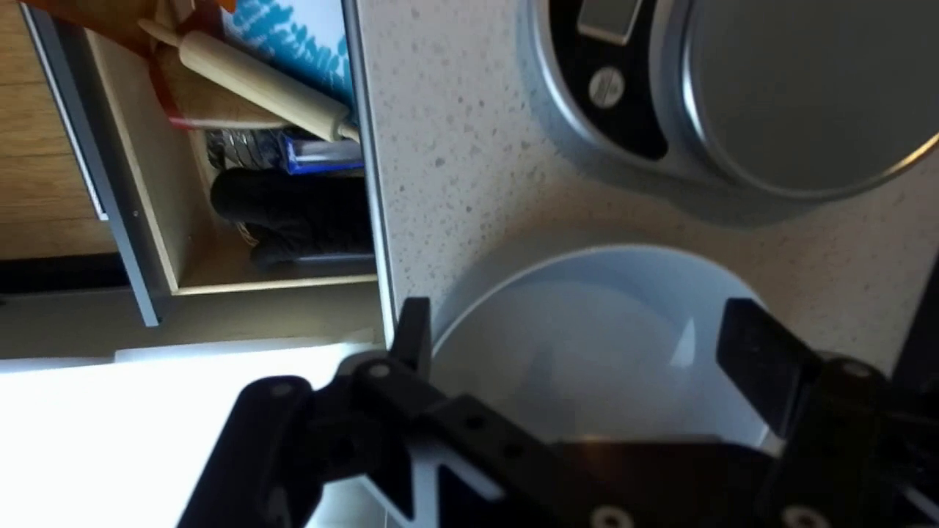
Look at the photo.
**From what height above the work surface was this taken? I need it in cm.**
26.0 cm

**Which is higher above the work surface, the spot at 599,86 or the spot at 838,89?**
the spot at 838,89

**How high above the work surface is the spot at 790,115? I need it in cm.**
4.0 cm

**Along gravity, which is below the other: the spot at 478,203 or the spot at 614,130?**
the spot at 478,203

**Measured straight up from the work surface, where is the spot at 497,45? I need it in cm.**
0.0 cm

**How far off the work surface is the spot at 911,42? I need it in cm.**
3.9 cm

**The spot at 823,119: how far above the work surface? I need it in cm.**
4.0 cm

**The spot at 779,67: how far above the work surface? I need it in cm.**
3.9 cm

